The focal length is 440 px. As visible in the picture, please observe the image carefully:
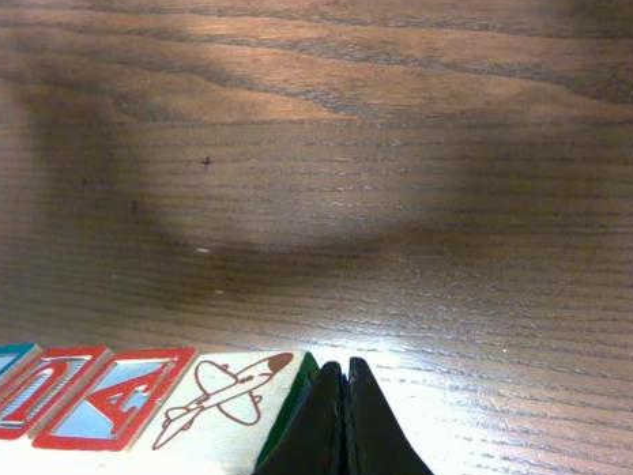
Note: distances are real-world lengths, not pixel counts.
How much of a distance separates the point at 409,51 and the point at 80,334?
0.18 metres

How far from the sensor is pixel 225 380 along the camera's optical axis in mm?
100

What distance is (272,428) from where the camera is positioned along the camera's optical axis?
0.281 feet

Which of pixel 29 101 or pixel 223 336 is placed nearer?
pixel 223 336

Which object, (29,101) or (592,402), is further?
(29,101)

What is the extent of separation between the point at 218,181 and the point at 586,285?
13.7 cm

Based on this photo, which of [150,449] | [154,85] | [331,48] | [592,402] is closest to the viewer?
[150,449]

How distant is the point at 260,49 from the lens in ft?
0.57

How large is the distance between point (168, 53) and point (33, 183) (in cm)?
8.8

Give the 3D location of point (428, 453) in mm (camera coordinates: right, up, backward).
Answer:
(39, -75, -151)

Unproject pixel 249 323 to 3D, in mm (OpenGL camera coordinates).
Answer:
(-26, -33, -172)

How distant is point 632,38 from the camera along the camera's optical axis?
0.449 feet

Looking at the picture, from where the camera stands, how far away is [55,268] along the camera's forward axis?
200mm

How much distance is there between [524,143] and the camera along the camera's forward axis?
0.14m

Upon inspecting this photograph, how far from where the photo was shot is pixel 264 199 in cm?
17.2

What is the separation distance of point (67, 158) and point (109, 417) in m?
0.14

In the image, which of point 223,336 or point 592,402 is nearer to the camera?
point 592,402

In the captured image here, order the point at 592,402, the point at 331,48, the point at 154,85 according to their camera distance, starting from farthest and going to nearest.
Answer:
the point at 154,85
the point at 331,48
the point at 592,402

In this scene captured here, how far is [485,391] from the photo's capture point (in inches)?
5.74

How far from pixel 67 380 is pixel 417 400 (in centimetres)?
10.8

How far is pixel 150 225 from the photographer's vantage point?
0.19m

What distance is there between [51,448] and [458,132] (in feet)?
0.48

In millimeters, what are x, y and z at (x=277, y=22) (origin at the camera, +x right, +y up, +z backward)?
(-15, 84, -173)
